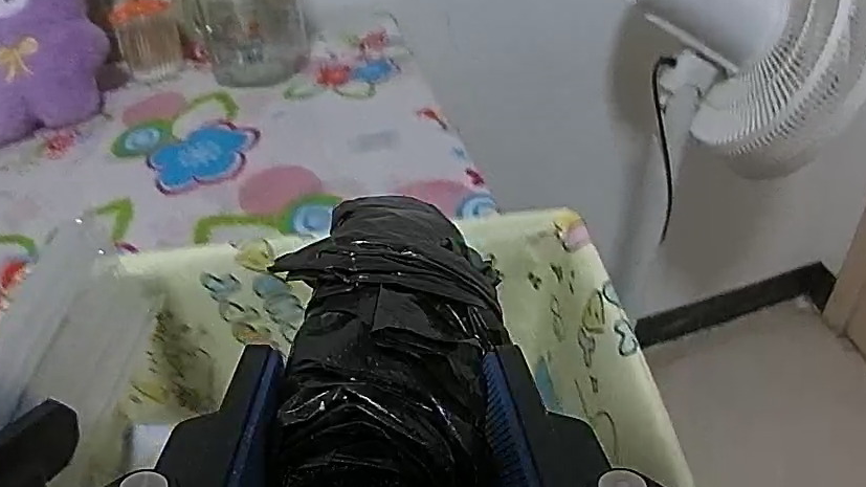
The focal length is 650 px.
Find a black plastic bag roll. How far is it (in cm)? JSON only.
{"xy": [377, 445], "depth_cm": 9.7}
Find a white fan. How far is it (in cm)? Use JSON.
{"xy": [784, 34], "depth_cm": 52.5}
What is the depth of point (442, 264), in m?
0.136
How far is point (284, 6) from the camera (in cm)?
51.5
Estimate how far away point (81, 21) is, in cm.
52.2
